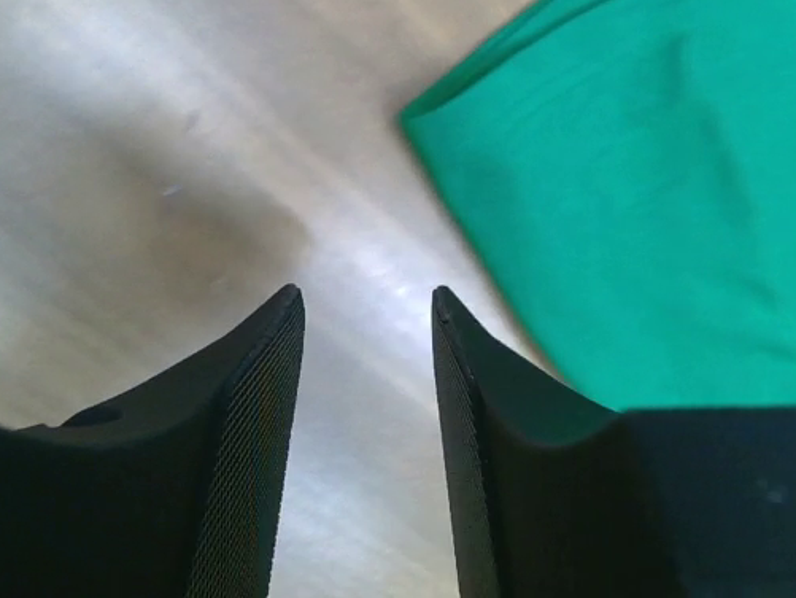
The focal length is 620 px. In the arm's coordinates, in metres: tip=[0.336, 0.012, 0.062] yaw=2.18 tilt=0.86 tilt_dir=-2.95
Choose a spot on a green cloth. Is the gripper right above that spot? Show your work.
Green cloth: pixel (660, 156)
Going straight down, the gripper lands at: (305, 271)
Offset right in the picture ≈ 0.142 m
Offset up in the picture ≈ 0.035 m
Picture right, in the arm's axes = (cos(yaw), sin(yaw)) = (cos(2.18), sin(2.18)) = (-0.572, 0.820)
Picture up, in the arm's axes = (-sin(yaw), cos(yaw)) = (-0.820, -0.572)
Move = offset right · picture right + offset up · picture up = 0.142 · (-0.572, 0.820) + 0.035 · (-0.820, -0.572) = (-0.110, 0.096) m
New position = tip + move = (0.336, 0.012) + (-0.110, 0.096) = (0.226, 0.108) m
Length of the move = √((-0.110)² + 0.096²) = 0.146 m
Lined up (within 0.02 m)? 0.146 ≥ 0.02, so no
